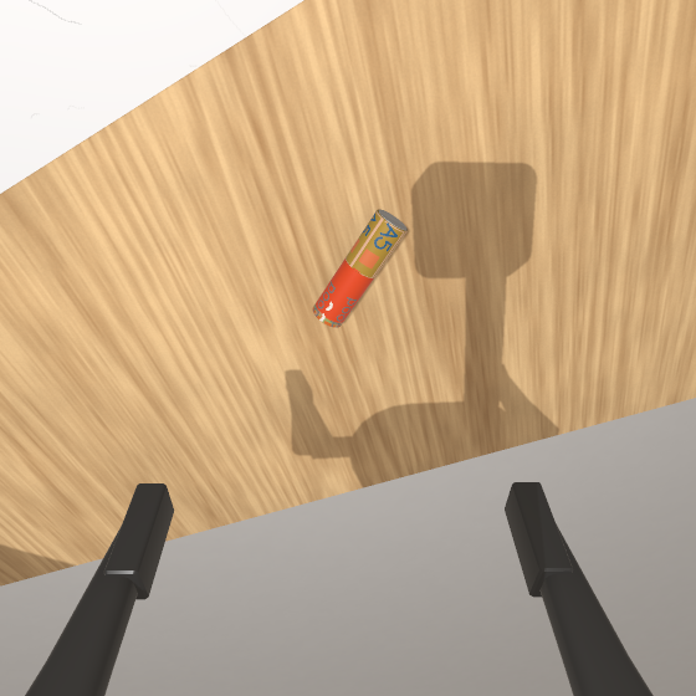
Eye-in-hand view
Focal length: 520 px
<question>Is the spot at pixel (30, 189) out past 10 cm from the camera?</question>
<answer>Yes</answer>
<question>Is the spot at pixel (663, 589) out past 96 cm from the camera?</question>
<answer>Yes</answer>
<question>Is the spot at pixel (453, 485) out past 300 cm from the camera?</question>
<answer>No</answer>
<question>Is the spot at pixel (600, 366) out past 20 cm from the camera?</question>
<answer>Yes</answer>
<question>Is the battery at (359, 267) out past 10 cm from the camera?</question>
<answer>Yes</answer>
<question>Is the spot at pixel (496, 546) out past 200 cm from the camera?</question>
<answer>No</answer>
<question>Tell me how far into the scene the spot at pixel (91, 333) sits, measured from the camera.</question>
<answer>22.0 cm</answer>
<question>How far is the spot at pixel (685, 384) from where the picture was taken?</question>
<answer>29.0 cm</answer>
